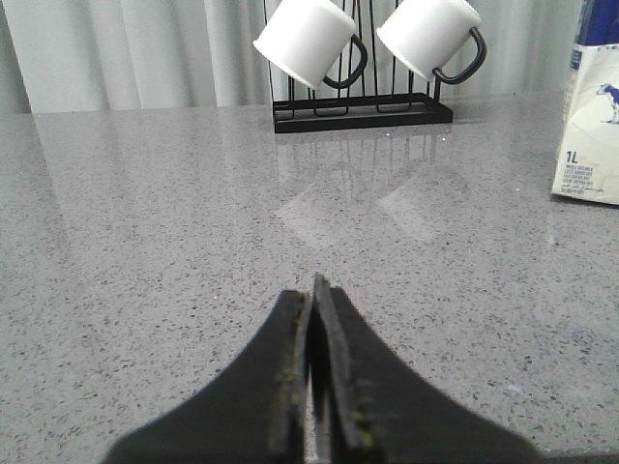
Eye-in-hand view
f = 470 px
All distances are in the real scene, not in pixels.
Query: I'm wondering how far pixel (255, 386) is from pixel (316, 31). Don't use digits.
Result: forty-nine centimetres
Query: From the camera's point of view, is pixel (60, 264) more than 50 centimetres away? Return a boolean.
Result: false
Query: Pick the farther one: pixel (385, 89) or pixel (346, 15).
Result: pixel (385, 89)
Query: Range to pixel (255, 386)? Don't use digits.
Result: seven centimetres
Query: what is distance of pixel (76, 353) to the camera
Don't use digits.
Result: twenty-three centimetres
